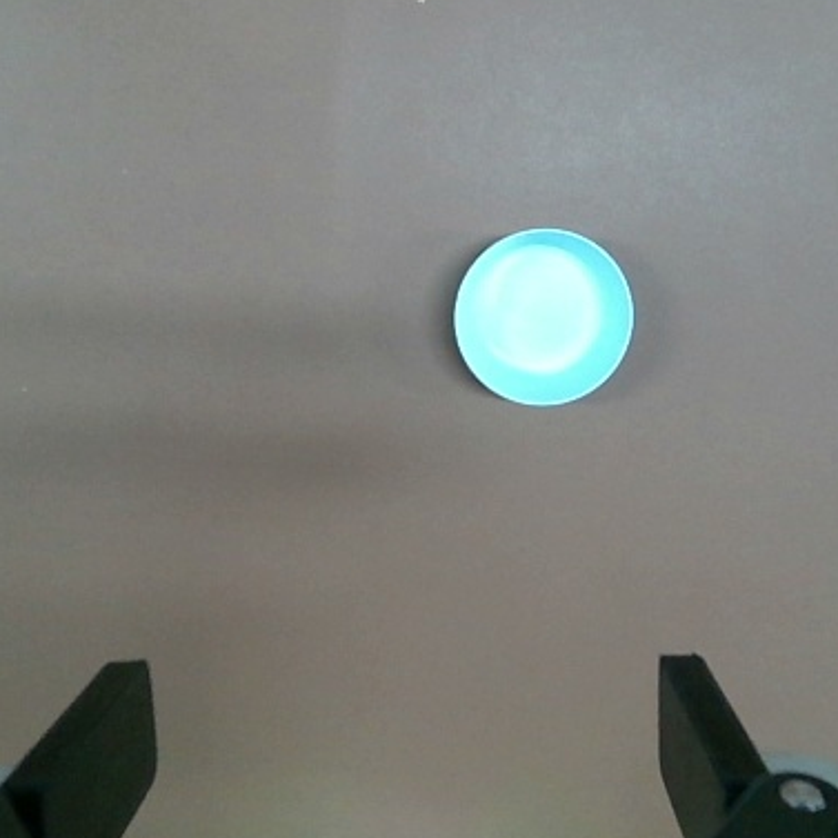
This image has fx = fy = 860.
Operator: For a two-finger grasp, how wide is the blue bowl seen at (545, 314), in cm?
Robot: About 12.4 centimetres
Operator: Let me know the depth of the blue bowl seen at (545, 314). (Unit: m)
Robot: About 0.610 metres
